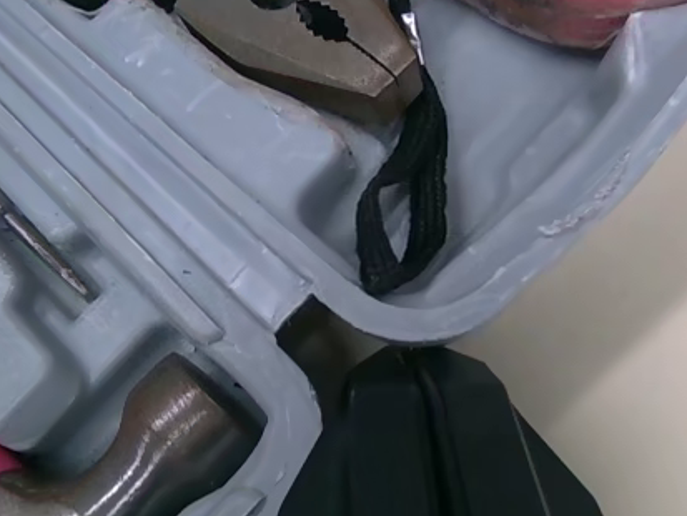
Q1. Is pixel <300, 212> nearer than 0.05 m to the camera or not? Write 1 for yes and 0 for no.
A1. 0

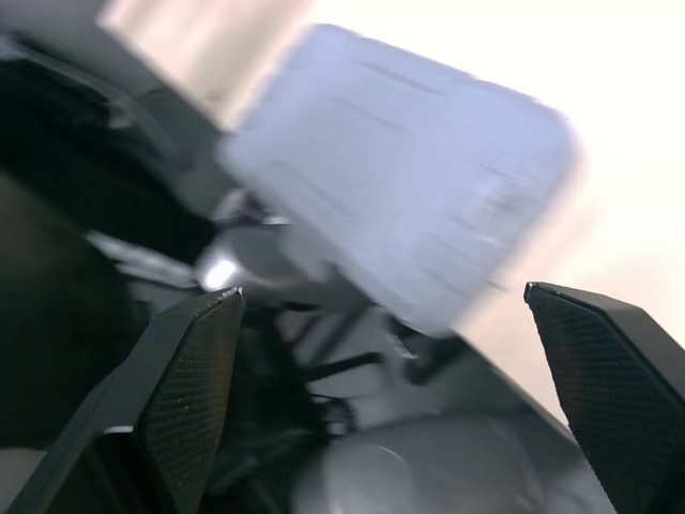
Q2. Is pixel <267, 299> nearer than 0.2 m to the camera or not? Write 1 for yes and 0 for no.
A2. 0

